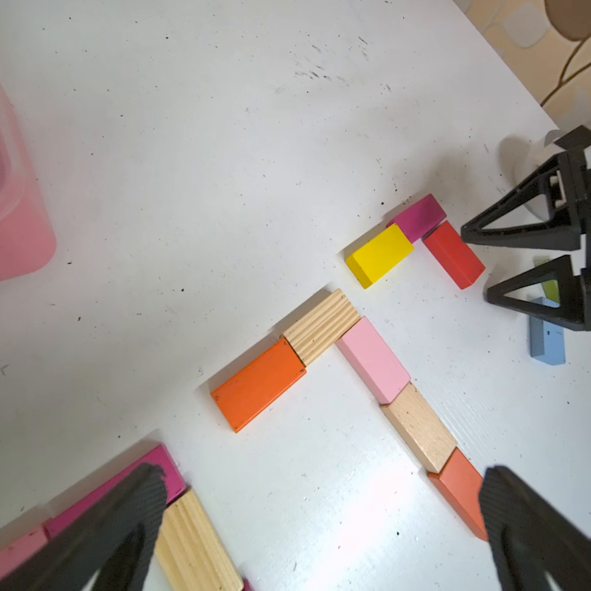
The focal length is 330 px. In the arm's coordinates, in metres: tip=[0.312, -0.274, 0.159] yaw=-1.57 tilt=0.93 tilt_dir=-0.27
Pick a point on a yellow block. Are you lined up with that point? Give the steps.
Yellow block: at (390, 247)
Where the gripper would land if lowered vertically: (253, 463)
Error right in the picture ≈ 0.104 m
Error up in the picture ≈ 0.162 m
Picture right, in the arm's axes = (cos(yaw), sin(yaw)) = (cos(-1.57), sin(-1.57)) = (0.001, -1.000)
Picture up, in the arm's axes = (-sin(yaw), cos(yaw)) = (1.000, 0.001)
Move = error right × picture right + error up × picture up = 0.104 × (0.001, -1.000) + 0.162 × (1.000, 0.001) = (0.162, -0.104) m
Target = tip + move = (0.312, -0.274) + (0.162, -0.104) = (0.474, -0.378) m
Distance to move = √(0.162² + (-0.104)²) = 0.193 m
Lined up (within 0.02 m)? 0.193 ≥ 0.02, so no
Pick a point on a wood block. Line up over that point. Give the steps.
Wood block: at (430, 440)
Where the gripper would land if lowered vertically: (253, 463)
Error right in the picture ≈ 0.129 m
Error up in the picture ≈ 0.014 m
Picture right, in the arm's axes = (cos(yaw), sin(yaw)) = (cos(-1.57), sin(-1.57)) = (0.001, -1.000)
Picture up, in the arm's axes = (-sin(yaw), cos(yaw)) = (1.000, 0.001)
Move = error right × picture right + error up × picture up = 0.129 × (0.001, -1.000) + 0.014 × (1.000, 0.001) = (0.014, -0.129) m
Target = tip + move = (0.312, -0.274) + (0.014, -0.129) = (0.326, -0.403) m
Distance to move = √(0.014² + (-0.129)²) = 0.130 m
Lined up before moving (within 0.02 m)? 0.130 ≥ 0.02, so no
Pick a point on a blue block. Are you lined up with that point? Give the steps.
Blue block: at (548, 349)
Where the gripper would land if lowered vertically: (253, 463)
Error right in the picture ≈ 0.275 m
Error up in the picture ≈ 0.090 m
Picture right, in the arm's axes = (cos(yaw), sin(yaw)) = (cos(-1.57), sin(-1.57)) = (0.001, -1.000)
Picture up, in the arm's axes = (-sin(yaw), cos(yaw)) = (1.000, 0.001)
Move = error right × picture right + error up × picture up = 0.275 × (0.001, -1.000) + 0.090 × (1.000, 0.001) = (0.090, -0.275) m
Target = tip + move = (0.312, -0.274) + (0.090, -0.275) = (0.402, -0.549) m
Distance to move = √(0.090² + (-0.275)²) = 0.289 m
Lined up (within 0.02 m)? 0.289 ≥ 0.02, so no
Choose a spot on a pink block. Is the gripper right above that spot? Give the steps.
Pink block: at (364, 347)
Where the gripper would land if lowered vertically: (253, 463)
Error right in the picture ≈ 0.075 m
Error up in the picture ≈ 0.075 m
Picture right, in the arm's axes = (cos(yaw), sin(yaw)) = (cos(-1.57), sin(-1.57)) = (0.001, -1.000)
Picture up, in the arm's axes = (-sin(yaw), cos(yaw)) = (1.000, 0.001)
Move = error right × picture right + error up × picture up = 0.075 × (0.001, -1.000) + 0.075 × (1.000, 0.001) = (0.075, -0.075) m
Target = tip + move = (0.312, -0.274) + (0.075, -0.075) = (0.387, -0.349) m
Distance to move = √(0.075² + (-0.075)²) = 0.106 m
Lined up (within 0.02 m)? 0.106 ≥ 0.02, so no
